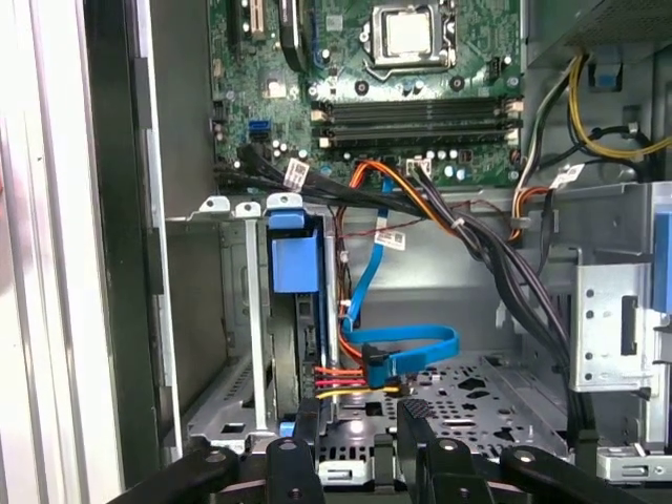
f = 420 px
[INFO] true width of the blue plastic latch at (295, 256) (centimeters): 2.2
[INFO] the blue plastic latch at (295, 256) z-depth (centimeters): 20.2
